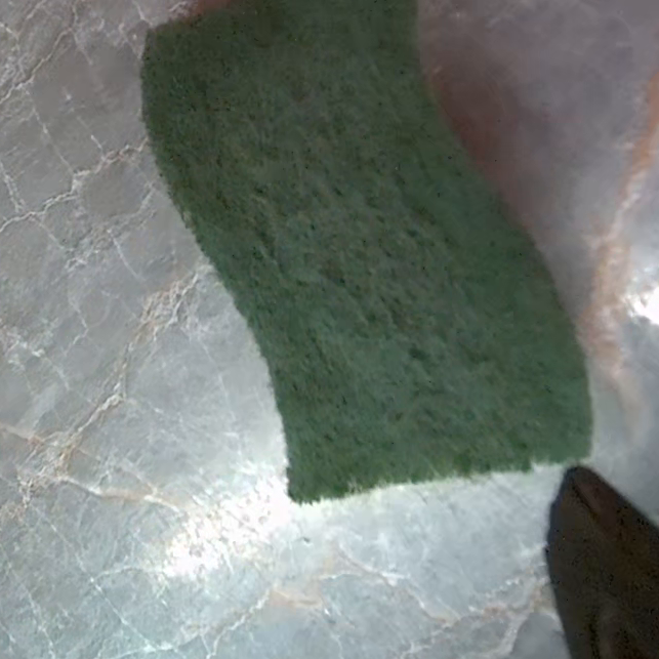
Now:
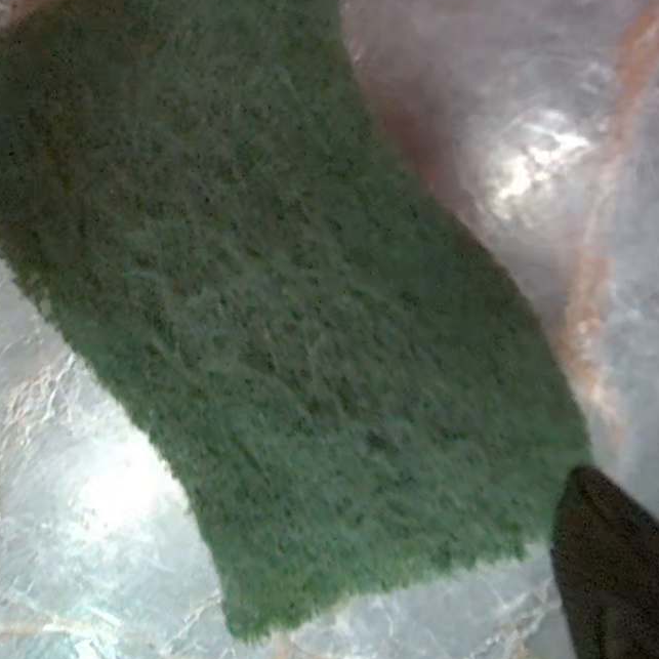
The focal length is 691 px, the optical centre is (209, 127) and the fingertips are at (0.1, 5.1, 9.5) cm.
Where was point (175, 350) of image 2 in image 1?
[274, 258]
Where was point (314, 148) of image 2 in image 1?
[388, 119]
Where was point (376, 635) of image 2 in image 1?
[412, 557]
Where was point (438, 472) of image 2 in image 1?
[464, 388]
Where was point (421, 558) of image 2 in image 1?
[446, 459]
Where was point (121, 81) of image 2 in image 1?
[259, 60]
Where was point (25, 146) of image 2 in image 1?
[188, 99]
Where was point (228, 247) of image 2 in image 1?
[320, 186]
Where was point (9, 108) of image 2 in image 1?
[181, 72]
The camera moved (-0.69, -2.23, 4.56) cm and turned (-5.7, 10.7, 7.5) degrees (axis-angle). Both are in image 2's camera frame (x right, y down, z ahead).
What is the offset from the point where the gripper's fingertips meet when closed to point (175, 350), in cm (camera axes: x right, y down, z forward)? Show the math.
In image 1: (274, 258)
Lens distortion: small
Without the rotation = (274, 258) rotated by (5.7, -10.7, -7.5) degrees = (157, 187)
Disparity in y = 187 - 350 = -163 px
Pixels from centre = 187 - 127 = 60 px
Depth = (focal length * move down - pixels from centre * move ahead) / disparity = (691 * (-2.23) - 60 * 4.56) / (-163) = (-1540.93 - 273.6) / (-163) = -1814.53 / (-163) = 11.1 cm
Right of the camera ≈ -0.5 cm
Down from the camera ≈ 3.3 cm
From the fingertips = (right, down, depth) - fingertips = (-0.5, 3.3, 11.1) - (0.1, 5.1, 9.5) = (-0.6, -1.8, 1.6) cm
Between the fingers? no
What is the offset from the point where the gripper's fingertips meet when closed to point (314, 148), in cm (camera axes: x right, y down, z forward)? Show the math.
In image 1: (388, 119)
Lens distortion: small
Without the rotation = (388, 119) rotated by (5.7, -10.7, -7.5) degrees = (249, 37)
Disparity in y = 37 - 148 = -111 px
Pixels from centre = 37 - 127 = -90 px
Depth = (focal length * move down - pixels from centre * move ahead) / disparity = (691 * (-2.23) - (-90) * 4.56) / (-111) = (-1540.93 - (-410.4)) / (-111) = -1130.53 / (-111) = 10.2 cm
Right of the camera = (x - centre x) * depth / focal length = (314 - 209) * 10.2 / 691 = 1.5 cm
Down from the camera = (y - centre y) * depth / focal length = (148 - 127) * 10.2 / 691 = 0.3 cm
From the fingertips = (right, down, depth) - fingertips = (1.5, 0.3, 10.2) - (0.1, 5.1, 9.5) = (1.4, -4.8, 0.7) cm
Between the fingers? no
